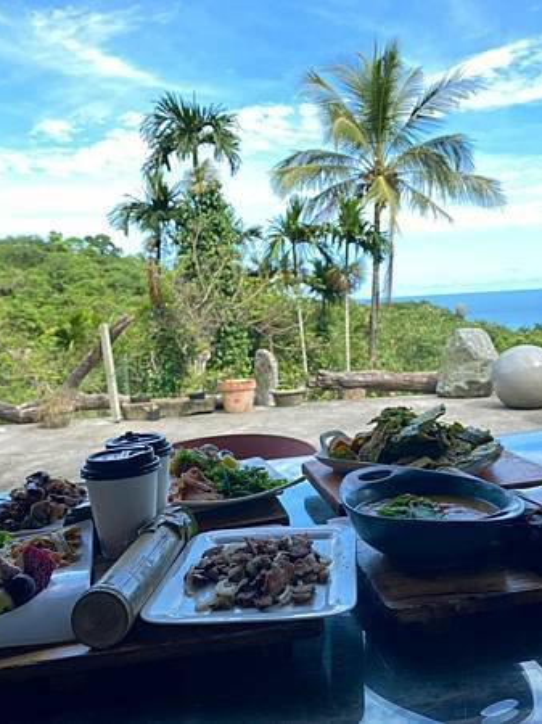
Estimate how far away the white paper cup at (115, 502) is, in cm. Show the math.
Endpoints: (115, 447), (114, 560)
Actual size ≈ 13.8 cm
Size in pixels = √((115 - 114)² + (560 - 447)²) = 113 px
Focal length ≈ 650 px
Distance = focal length × actual size / size in pixels = 650 × 13.8 / 113 = 79.4 cm
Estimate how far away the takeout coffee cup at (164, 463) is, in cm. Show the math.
Endpoints: (109, 439), (165, 508)
Actual size ≈ 12.3 cm
Size in pixels = √((165 - 109)² + (508 - 439)²) = 89 px
Distance = focal length × actual size / size in pixels = 650 × 12.3 / 89 = 89.8 cm
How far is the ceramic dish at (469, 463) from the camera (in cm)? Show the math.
Endpoints: (316, 452), (503, 452)
Actual size ≈ 36.0 cm
Size in pixels = 503 - 316 = 187 px
Distance = focal length × actual size / size in pixels = 650 × 36.0 / 187 = 125.1 cm
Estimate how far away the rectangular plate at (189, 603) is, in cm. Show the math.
Endpoints: (145, 605), (358, 596)
Actual size ≈ 22.5 cm
Size in pixels = √((358 - 145)² + (605 - 596)²) = 213 px
Distance = focal length × actual size / size in pixels = 650 × 22.5 / 213 = 68.7 cm
